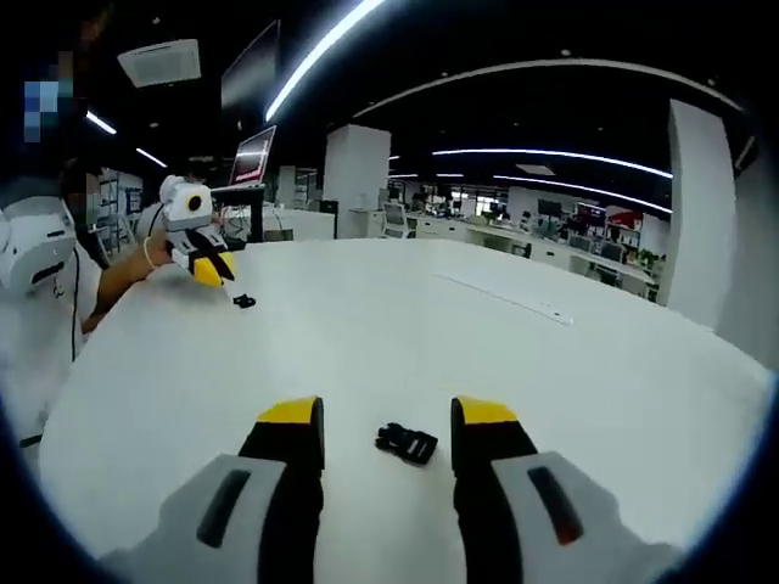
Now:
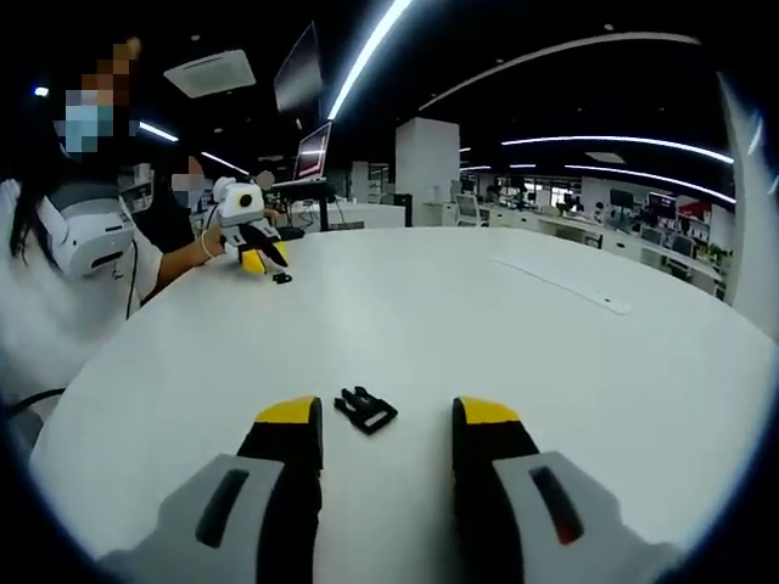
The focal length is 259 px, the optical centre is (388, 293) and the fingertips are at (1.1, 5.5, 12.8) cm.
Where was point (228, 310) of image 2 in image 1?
[185, 328]
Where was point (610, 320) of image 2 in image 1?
[559, 331]
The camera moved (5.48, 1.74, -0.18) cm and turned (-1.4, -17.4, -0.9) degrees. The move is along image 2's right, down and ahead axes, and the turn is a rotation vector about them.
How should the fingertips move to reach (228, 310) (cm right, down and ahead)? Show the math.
In image 1: (185, 328)
Lens distortion: too large to triangulate
Depth by eye ≈ 25.0 cm
Right of the camera ≈ -18.0 cm
Down from the camera ≈ 1.9 cm
From the fingertips = (right, down, depth) - fingertips = (-18.0, 1.9, 25.0) - (1.1, 5.5, 12.8) = (-19.1, -3.6, 12.2) cm
Would the fingertips close on that exact spot? no
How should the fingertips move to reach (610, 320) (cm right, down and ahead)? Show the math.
In image 1: (559, 331)
Lens distortion: too large to triangulate
Depth by eye ≈ 21.8 cm
Right of the camera ≈ 25.8 cm
Down from the camera ≈ 3.1 cm
From the fingertips = (right, down, depth) - fingertips = (25.8, 3.1, 21.8) - (1.1, 5.5, 12.8) = (24.7, -2.4, 9.0) cm
Would the fingertips close on that exact spot? no
